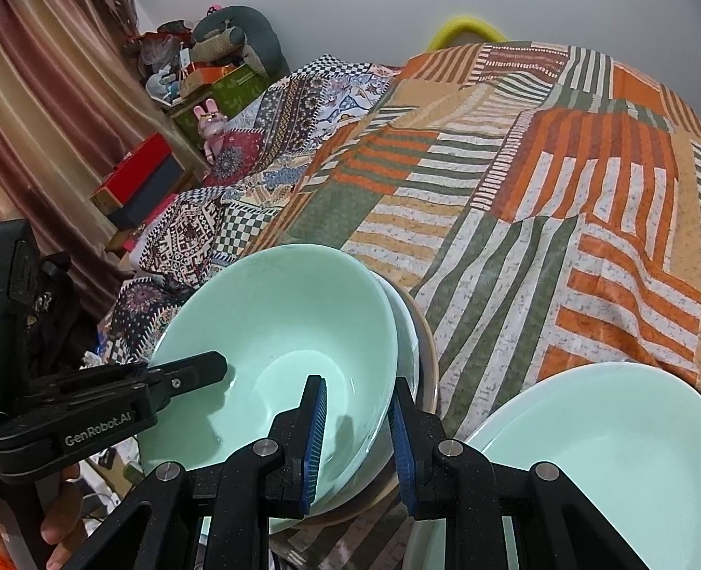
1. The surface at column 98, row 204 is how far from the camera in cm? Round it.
Roughly 76cm from the viewpoint.
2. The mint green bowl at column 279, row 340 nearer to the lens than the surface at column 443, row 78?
Yes
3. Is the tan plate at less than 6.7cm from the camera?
No
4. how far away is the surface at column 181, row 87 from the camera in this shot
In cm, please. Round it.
Approximately 114cm.
